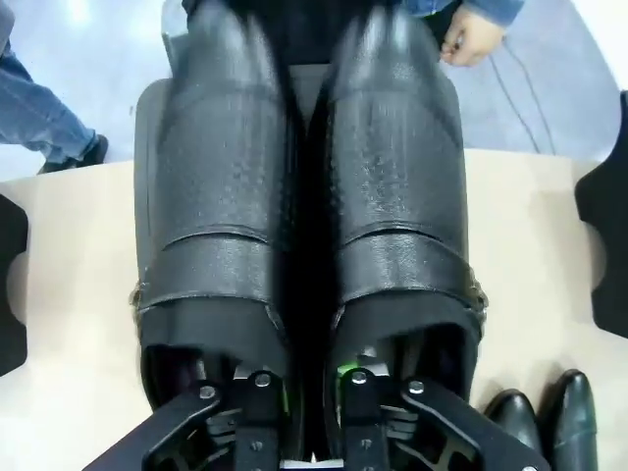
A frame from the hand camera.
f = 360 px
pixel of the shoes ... (x=383, y=177)
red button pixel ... Not found
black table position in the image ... Not in the image
